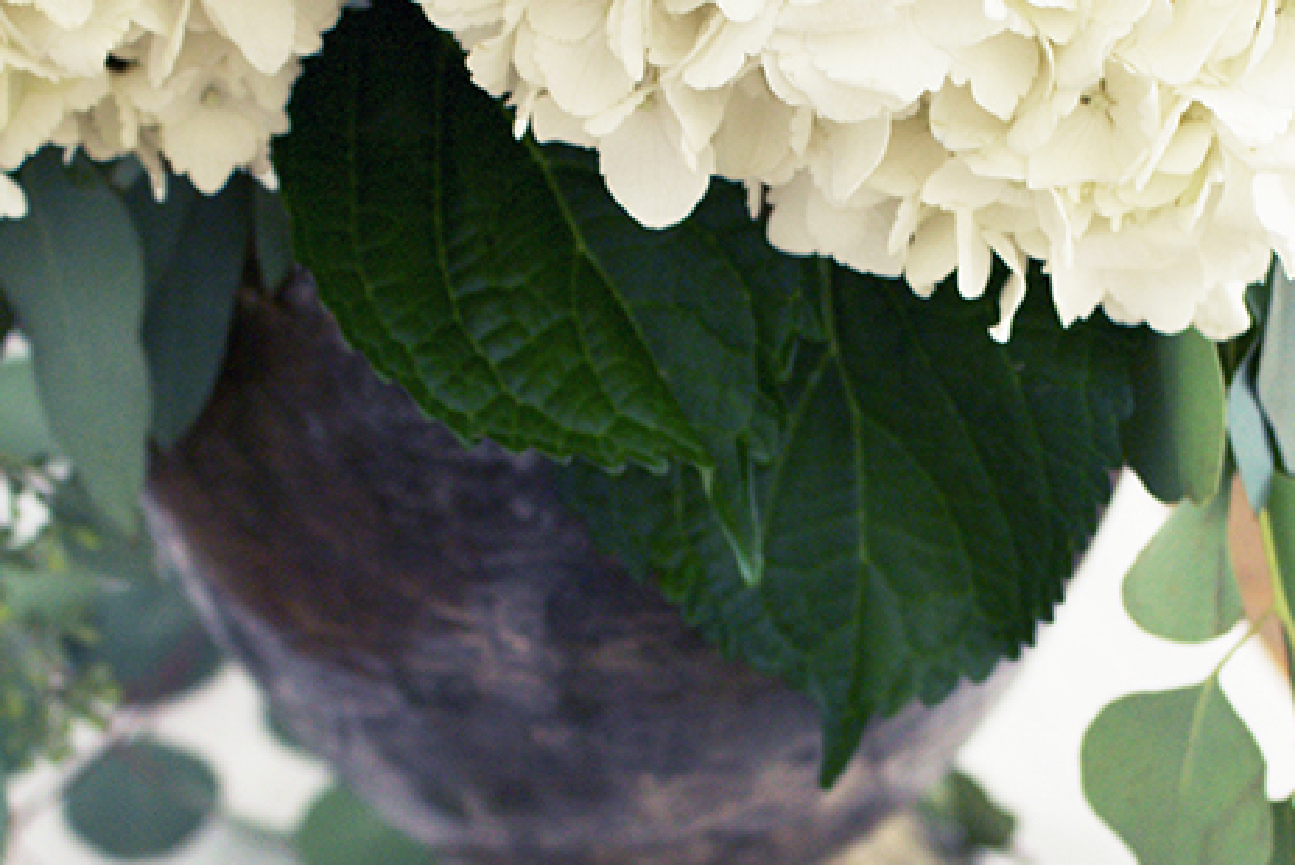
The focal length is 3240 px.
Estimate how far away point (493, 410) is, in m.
0.390
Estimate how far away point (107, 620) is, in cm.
69.6
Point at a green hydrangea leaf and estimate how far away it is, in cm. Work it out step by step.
Location: (896, 499)
Endpoints: (700, 628), (1125, 348)
Apparent size = sqrt((1125 - 700)^2 + (628 - 348)^2) = 509 px
Actual size ≈ 6.7 cm
Depth = focal length * actual size / apparent size = 3240 * 6.7 / 509 = 42.6 cm
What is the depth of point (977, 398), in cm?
41.9
